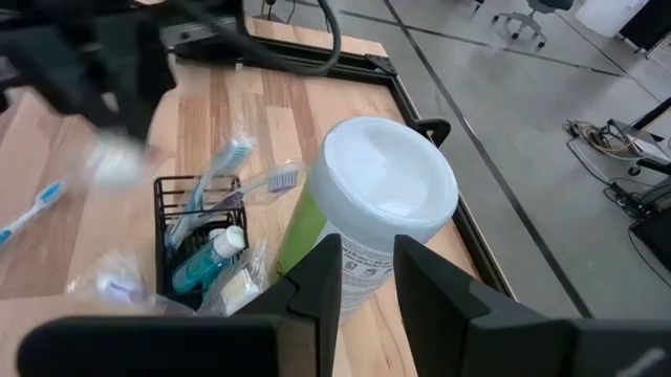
Operator: What's the distance from my viewpoint to the small teal bottle at 201,265? No need to be exact.
Robot: 0.3 metres
Operator: Can you tell how far the spot at 648,165 is from the camera? No need to be exact.
Robot: 2.9 metres
Operator: Determine the distance from the small teal bottle at 201,265 to the spot at 534,92. No need to be exact.
Robot: 3.8 metres
Operator: distance from the spot at 648,165 to the spot at 392,58? No need to be exact.
Robot: 2.4 metres
Operator: I'm wondering how far the spot at 645,195 is from the spot at 546,81. No need to be exact.
Robot: 1.6 metres
Operator: Is the distance from the camera to the spot at 606,269 smaller than the distance from the camera to the spot at 546,81? Answer yes or no.
Robot: Yes
Operator: Checking: how far is the spot at 645,195 from my camera right now? No need to be exact.
Robot: 2.6 metres
Operator: Give me the depth of the spot at 392,58. No need to be exact.
Robot: 2.8 metres
